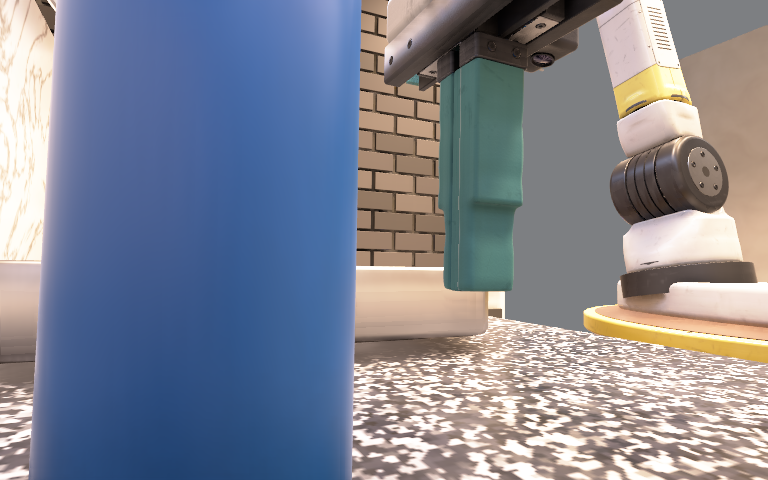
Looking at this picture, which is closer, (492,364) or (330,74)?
(330,74)

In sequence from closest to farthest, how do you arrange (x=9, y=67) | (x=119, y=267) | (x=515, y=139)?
(x=119, y=267), (x=515, y=139), (x=9, y=67)

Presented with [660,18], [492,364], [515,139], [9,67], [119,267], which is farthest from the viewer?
[9,67]

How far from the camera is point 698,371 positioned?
27.8 centimetres

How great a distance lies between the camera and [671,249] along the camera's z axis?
64.4 centimetres

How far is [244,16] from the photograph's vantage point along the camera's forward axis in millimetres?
86

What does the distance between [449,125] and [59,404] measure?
172 millimetres

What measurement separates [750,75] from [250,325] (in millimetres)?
6140

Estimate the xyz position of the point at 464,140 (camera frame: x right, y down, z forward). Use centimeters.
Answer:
(3.4, -4.2, 19.5)

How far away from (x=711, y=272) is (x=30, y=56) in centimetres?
161.0

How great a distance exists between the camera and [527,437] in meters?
0.165

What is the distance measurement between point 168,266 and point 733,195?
5.952 meters

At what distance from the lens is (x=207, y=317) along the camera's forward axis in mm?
81

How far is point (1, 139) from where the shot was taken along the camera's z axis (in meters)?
1.057

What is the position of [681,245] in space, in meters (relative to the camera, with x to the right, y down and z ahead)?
(0.410, 0.008, 0.636)

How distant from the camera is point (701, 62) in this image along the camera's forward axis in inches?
201.00

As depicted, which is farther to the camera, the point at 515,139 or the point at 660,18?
the point at 660,18

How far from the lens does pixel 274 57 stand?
89mm

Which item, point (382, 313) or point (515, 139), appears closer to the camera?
point (515, 139)

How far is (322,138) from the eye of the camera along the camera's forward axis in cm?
9.7

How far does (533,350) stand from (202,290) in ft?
0.998

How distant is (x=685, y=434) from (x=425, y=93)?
3088mm

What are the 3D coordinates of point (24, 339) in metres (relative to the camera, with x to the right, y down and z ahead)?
(-0.174, 0.048, 0.223)
